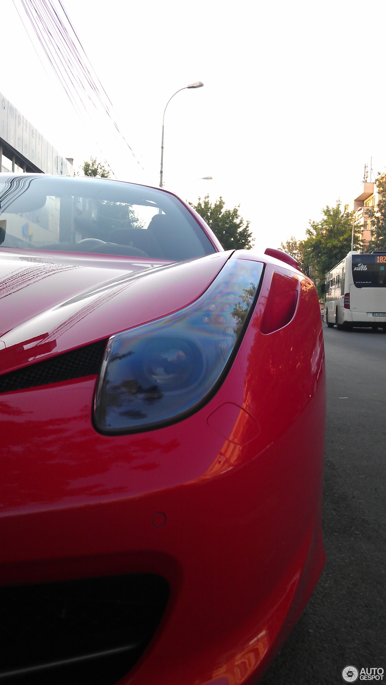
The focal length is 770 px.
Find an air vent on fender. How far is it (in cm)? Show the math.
Position in the image: (280, 302)
Opposite edges: (270, 332), (289, 276)
Apparent size = sqrt((289 - 270)^2 + (332 - 276)^2) = 59 px
Real size ≈ 20.0 cm
Depth = focal length * real size / apparent size = 770 * 20.0 / 59 = 261.0 cm
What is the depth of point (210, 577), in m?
2.49
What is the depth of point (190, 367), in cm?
252.6
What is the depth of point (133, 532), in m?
2.48
